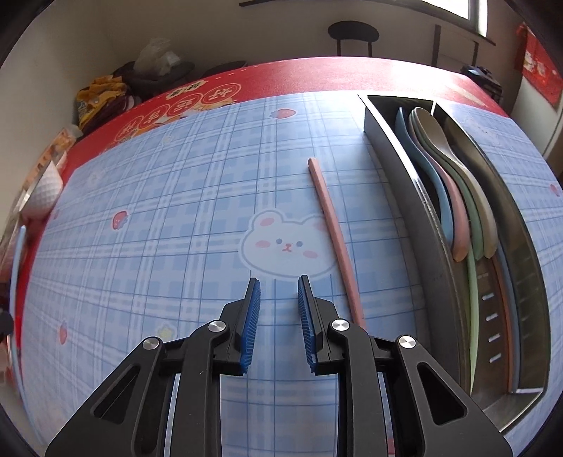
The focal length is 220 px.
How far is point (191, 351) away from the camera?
0.204ft

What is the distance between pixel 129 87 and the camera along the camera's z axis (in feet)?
2.052

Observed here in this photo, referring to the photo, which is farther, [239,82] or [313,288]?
[239,82]

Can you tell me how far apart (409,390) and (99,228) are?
0.299 meters

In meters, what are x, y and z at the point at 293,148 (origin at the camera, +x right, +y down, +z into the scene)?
(0.015, -0.079, 0.192)

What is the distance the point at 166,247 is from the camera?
162 mm

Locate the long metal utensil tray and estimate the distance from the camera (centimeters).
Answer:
(394,165), 13.4 centimeters

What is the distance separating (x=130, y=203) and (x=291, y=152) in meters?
0.183

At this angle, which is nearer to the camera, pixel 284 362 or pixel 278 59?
pixel 284 362

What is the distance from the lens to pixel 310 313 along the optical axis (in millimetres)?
87

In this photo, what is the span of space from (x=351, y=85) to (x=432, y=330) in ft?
1.042

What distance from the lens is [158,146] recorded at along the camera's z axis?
0.824ft

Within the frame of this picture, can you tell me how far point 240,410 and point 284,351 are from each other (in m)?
0.048

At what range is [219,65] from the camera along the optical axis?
85.6cm

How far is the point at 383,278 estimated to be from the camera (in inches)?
4.79

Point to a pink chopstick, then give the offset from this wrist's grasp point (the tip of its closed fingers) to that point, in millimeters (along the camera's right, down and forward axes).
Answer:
[334, 232], offset (37, -37, 12)

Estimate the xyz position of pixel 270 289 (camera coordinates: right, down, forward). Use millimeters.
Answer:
(-4, 35, 132)

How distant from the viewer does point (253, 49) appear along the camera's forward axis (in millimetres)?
797

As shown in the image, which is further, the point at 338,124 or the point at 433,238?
the point at 338,124
